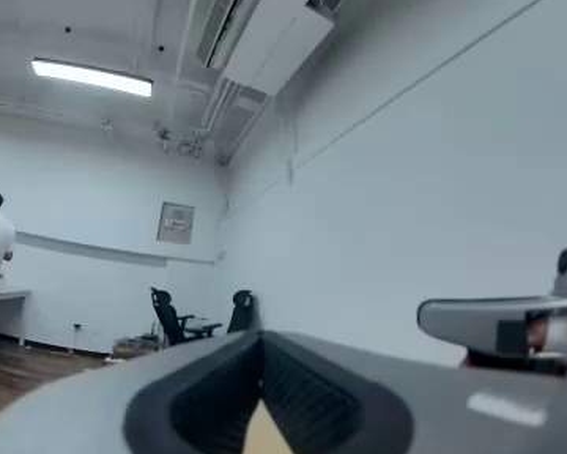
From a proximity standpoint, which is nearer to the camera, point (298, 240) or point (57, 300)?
point (298, 240)

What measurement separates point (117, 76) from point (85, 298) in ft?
8.094

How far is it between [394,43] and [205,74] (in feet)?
5.770

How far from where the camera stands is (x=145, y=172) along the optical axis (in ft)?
8.975

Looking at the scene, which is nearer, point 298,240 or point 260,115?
point 298,240

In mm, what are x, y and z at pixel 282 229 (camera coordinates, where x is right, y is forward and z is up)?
(-4, 1835, -19)

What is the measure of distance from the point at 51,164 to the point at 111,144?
832mm

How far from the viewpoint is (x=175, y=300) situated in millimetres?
2731

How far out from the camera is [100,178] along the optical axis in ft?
7.908

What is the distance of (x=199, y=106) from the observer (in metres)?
2.444

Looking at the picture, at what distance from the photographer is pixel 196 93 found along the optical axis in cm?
216.2

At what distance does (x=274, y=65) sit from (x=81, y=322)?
337.1 cm

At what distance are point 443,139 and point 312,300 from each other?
1068 mm

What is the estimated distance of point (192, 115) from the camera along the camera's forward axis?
2.572 metres

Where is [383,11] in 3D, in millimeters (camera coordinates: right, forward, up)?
(680, 1144, 1337)

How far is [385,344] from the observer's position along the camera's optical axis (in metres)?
0.936

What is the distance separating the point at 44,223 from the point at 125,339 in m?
1.706

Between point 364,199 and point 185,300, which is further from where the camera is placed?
point 185,300

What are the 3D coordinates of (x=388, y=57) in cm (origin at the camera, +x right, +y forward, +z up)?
(61.2, 111.9, 93.0)

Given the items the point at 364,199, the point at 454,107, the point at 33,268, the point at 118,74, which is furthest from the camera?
the point at 33,268

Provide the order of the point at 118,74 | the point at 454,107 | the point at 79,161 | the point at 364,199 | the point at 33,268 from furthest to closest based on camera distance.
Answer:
1. the point at 79,161
2. the point at 33,268
3. the point at 118,74
4. the point at 364,199
5. the point at 454,107

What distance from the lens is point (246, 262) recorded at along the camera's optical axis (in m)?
2.320

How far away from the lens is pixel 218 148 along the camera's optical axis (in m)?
2.988
